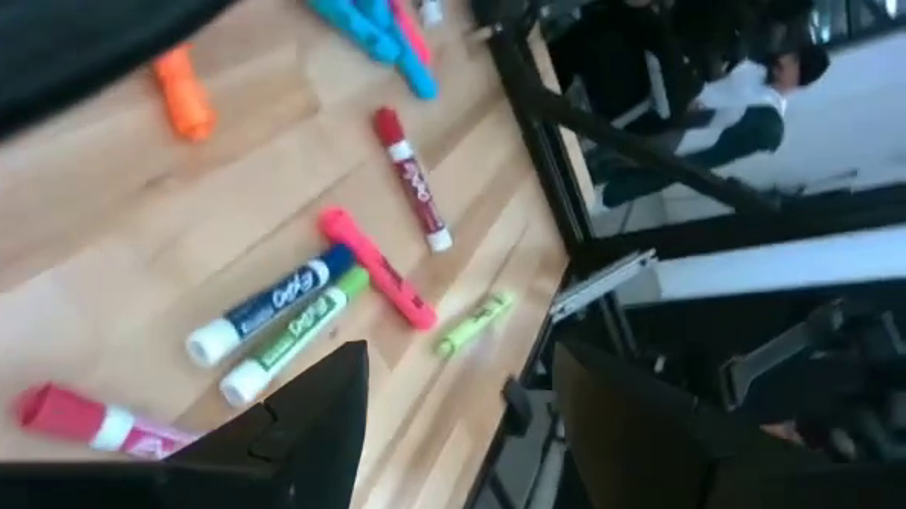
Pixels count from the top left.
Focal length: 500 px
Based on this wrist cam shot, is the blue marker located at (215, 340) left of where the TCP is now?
yes

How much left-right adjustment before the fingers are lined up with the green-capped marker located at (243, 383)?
0.10 m left, roughly.

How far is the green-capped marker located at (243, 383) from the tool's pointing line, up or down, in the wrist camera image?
Should be 0.08 m down.

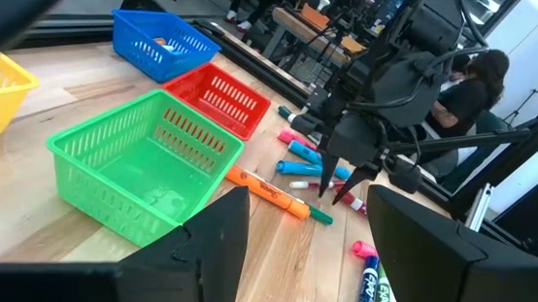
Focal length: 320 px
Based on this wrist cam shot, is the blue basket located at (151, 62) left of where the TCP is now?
yes

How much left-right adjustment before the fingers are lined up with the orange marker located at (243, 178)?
0.06 m left, roughly.

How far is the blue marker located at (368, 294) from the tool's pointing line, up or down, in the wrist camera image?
Should be 0.21 m down.

